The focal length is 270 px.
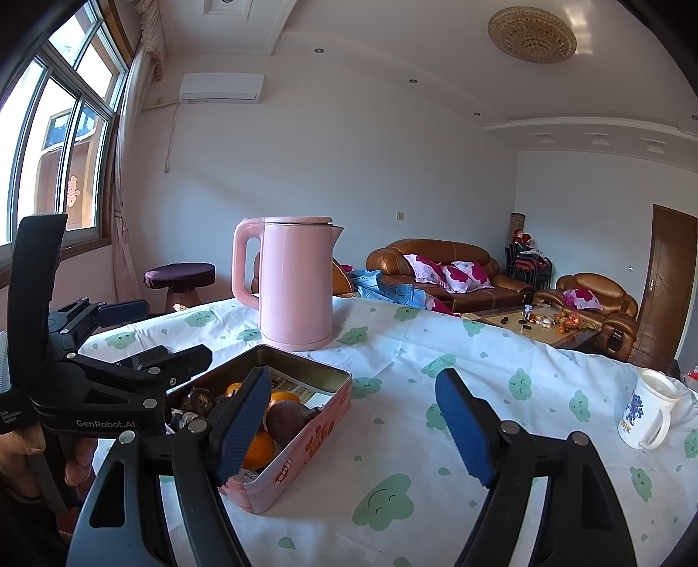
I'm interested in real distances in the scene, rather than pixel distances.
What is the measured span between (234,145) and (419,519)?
2.702m

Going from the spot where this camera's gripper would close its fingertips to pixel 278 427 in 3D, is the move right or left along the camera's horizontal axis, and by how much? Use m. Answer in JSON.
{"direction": "left", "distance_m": 0.069}

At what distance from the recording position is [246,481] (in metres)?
0.190

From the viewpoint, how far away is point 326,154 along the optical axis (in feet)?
7.902

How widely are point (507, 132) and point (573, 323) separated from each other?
327.9 centimetres

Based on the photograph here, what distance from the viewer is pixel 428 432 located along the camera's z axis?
0.279m

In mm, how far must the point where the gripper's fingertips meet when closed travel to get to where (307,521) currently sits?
152

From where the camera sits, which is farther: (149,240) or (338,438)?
(149,240)

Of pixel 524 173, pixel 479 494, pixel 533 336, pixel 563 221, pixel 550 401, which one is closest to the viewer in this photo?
pixel 479 494

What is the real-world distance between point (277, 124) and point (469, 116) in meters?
2.770

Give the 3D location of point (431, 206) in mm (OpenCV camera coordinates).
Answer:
(999, -1180, 3123)

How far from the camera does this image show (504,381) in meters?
0.376

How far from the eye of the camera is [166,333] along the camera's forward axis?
41.1 cm

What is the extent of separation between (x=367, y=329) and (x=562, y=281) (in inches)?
151.18

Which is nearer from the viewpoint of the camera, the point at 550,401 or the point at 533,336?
the point at 550,401

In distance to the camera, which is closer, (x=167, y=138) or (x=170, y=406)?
(x=170, y=406)

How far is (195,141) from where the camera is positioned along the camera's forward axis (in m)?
1.824

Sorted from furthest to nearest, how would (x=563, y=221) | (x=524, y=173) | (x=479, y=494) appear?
(x=524, y=173) → (x=563, y=221) → (x=479, y=494)

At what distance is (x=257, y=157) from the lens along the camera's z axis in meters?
2.135

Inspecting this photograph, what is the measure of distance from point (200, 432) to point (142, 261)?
8.689 feet

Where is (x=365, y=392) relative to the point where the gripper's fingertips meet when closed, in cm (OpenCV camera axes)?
(1.7, 8.9, 22.0)

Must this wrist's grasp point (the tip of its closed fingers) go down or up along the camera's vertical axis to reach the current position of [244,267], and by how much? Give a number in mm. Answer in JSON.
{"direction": "up", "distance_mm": 98}

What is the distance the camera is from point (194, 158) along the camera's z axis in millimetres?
1875

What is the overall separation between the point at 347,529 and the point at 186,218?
2555 mm

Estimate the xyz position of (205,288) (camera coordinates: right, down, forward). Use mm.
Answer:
(-1373, -112, 2248)

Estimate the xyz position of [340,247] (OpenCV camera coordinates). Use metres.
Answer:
(-0.126, -0.546, 2.754)

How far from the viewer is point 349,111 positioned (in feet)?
7.715
